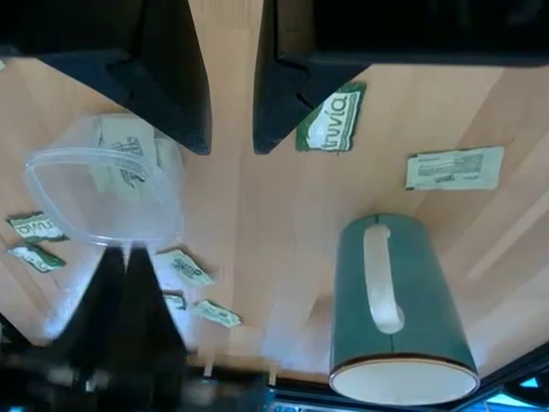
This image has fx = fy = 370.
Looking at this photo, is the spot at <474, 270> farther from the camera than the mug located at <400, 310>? yes
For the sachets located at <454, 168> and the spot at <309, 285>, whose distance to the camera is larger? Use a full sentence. When the sachets located at <454, 168> and the spot at <309, 285> are compared by camera distance, the farther is the spot at <309, 285>.
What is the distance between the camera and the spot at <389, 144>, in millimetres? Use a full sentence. Looking through the camera, the spot at <389, 144> is about 243 mm away.
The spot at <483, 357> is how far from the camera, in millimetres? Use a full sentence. The spot at <483, 357> lies at roughly 494 mm from the camera.
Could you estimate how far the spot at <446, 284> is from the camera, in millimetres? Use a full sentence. The depth of the spot at <446, 284> is 263 mm.
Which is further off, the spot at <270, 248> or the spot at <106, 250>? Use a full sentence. Between the spot at <270, 248> and the spot at <106, 250>, the object deeper in the scene is the spot at <270, 248>.
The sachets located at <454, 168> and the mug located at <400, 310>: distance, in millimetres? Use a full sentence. Measured point to point, the sachets located at <454, 168> and the mug located at <400, 310> are 105 mm apart.
